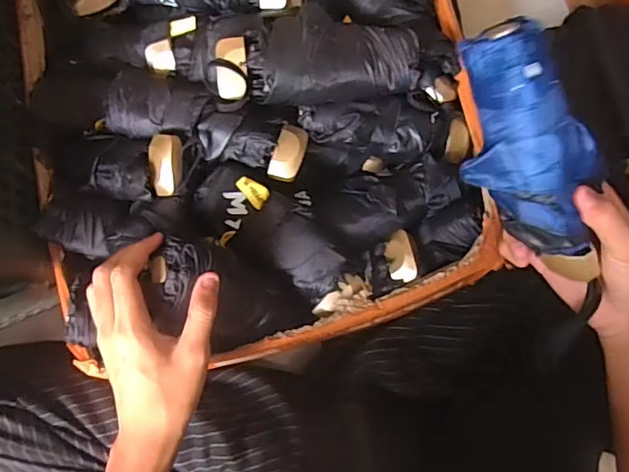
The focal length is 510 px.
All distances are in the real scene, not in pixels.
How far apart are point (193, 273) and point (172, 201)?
0.350 feet

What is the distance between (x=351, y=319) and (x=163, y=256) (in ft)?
0.553

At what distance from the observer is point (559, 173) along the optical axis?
0.305m

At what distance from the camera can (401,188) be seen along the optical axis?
0.483 meters

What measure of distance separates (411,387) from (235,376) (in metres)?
0.176

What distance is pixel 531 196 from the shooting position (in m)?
0.317

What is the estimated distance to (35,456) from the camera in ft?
1.476

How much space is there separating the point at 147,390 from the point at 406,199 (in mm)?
274

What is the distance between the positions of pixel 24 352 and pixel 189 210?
21.4 centimetres

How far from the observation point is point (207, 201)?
44.2cm

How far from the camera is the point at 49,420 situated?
1.515 feet

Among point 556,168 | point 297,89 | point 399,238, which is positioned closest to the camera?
point 556,168

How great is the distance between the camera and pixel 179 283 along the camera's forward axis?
361 millimetres

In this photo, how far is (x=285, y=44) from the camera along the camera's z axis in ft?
1.380

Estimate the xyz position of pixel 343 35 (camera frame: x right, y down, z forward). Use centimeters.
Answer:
(2.4, -16.9, 43.0)

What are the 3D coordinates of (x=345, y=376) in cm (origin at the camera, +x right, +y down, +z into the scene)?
(3.0, 14.1, 52.2)

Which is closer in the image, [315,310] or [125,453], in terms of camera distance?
[125,453]

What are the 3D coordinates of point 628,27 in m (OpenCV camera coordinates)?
(0.315, -0.210, 0.519)

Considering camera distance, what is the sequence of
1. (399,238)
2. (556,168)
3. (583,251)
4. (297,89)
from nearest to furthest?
(556,168) < (583,251) < (297,89) < (399,238)

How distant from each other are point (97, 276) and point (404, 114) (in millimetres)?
299

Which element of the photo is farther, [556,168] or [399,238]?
[399,238]

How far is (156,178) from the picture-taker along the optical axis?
1.408ft

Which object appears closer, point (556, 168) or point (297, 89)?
point (556, 168)
